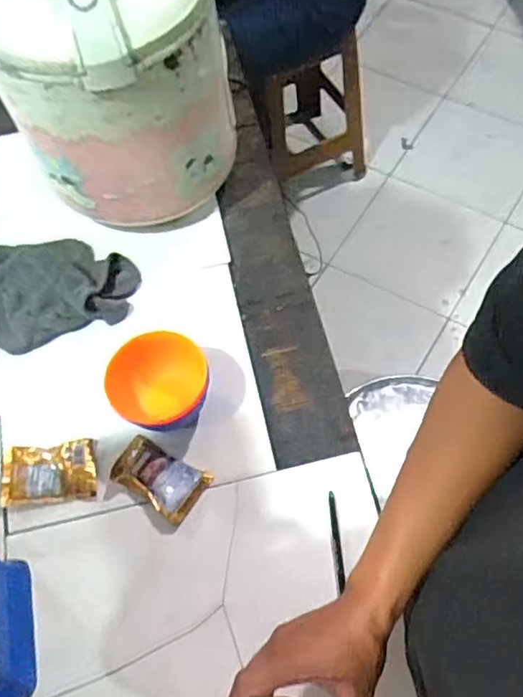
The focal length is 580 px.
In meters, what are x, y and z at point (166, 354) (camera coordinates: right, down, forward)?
(-0.100, 0.017, 0.669)

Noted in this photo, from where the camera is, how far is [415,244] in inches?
77.67

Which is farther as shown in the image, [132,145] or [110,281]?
[110,281]

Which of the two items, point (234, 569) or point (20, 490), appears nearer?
point (234, 569)

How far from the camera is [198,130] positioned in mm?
762

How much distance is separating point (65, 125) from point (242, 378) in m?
0.319

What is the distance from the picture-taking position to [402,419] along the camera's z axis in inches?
50.24

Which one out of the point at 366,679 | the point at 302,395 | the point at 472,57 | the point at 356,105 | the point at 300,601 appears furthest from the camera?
the point at 472,57

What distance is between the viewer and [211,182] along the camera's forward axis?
83.5cm

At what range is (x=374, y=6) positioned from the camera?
8.287 ft

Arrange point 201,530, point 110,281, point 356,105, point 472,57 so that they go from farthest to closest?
1. point 472,57
2. point 356,105
3. point 110,281
4. point 201,530

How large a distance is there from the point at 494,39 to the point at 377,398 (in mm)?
1747

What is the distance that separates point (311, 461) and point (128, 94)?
419mm

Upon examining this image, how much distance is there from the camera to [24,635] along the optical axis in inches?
14.39

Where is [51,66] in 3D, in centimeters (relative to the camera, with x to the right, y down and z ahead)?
(-19.2, -25.1, 65.2)

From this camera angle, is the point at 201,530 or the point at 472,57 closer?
the point at 201,530

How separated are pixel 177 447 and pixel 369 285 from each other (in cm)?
130.7

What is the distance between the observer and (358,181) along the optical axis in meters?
2.170

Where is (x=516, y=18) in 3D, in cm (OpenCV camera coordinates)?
(99.6, -120.5, 247.0)

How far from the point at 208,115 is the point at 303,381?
1.061ft

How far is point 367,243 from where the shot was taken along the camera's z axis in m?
1.979

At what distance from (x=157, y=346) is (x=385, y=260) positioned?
1.364 metres

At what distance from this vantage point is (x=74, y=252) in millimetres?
826
